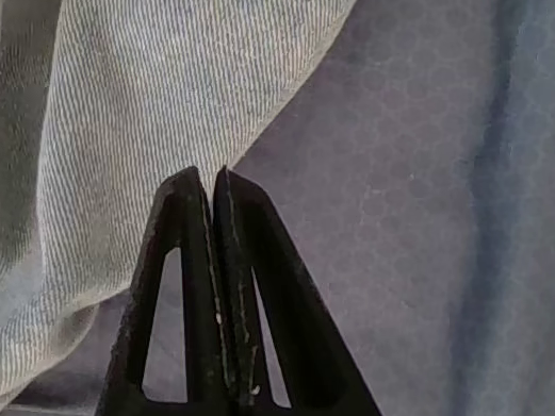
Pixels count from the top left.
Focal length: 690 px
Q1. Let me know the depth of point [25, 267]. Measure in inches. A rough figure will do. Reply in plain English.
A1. From the viewpoint of this photo, point [25, 267] is 7in away.

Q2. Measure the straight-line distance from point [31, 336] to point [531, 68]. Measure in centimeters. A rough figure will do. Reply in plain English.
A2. Measured in 3D, the distance from point [31, 336] to point [531, 68] is 15cm.

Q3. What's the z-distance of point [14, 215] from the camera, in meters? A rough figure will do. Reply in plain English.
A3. Point [14, 215] has a depth from the camera of 0.17m.

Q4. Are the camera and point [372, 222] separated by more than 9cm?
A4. Yes.

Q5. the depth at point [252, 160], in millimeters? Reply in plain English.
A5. Looking through the camera, point [252, 160] is about 210mm away.

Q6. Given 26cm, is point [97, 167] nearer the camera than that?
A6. Yes.

